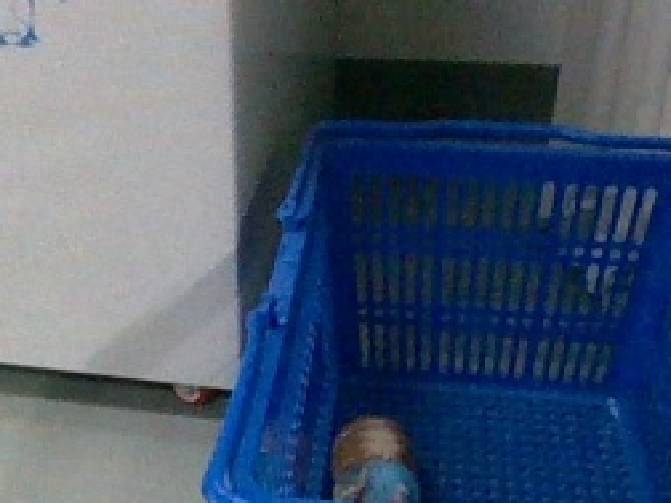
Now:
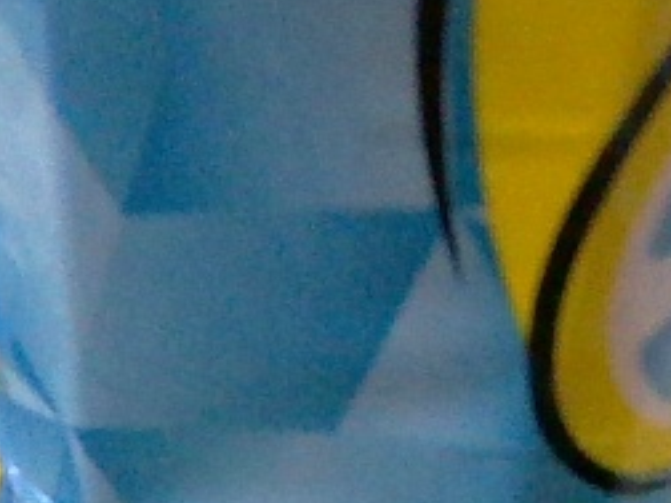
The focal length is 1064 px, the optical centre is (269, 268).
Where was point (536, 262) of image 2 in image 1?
out of view
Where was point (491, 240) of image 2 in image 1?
out of view
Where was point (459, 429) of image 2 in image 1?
out of view
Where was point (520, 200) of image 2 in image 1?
out of view
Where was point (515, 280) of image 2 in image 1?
out of view
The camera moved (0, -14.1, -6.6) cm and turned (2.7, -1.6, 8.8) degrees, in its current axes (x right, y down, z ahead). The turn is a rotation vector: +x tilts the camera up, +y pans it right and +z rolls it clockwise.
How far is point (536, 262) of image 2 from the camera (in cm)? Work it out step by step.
Match in image 1: out of view, so can't triangulate
Depth by eye: about 5.6 cm
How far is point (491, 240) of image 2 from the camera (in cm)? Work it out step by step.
Match in image 1: out of view, so can't triangulate
Depth by eye: about 5.6 cm
